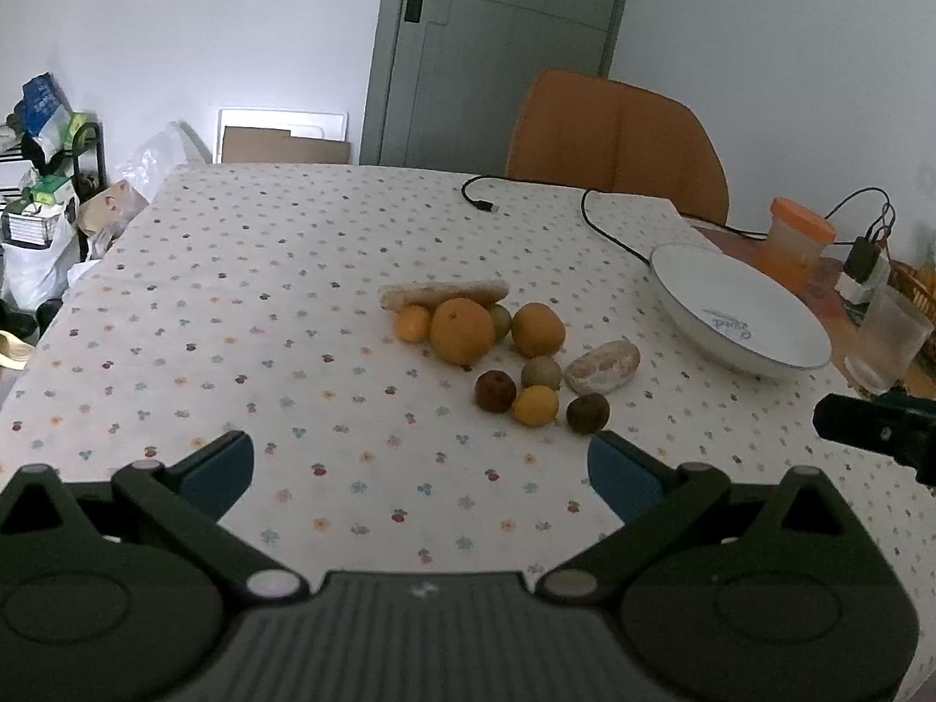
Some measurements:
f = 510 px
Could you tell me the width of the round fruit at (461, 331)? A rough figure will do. Roughly 4 centimeters
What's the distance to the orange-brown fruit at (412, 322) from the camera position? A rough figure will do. Roughly 33 centimeters
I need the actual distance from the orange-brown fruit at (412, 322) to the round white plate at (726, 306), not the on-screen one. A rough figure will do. Roughly 34 centimeters
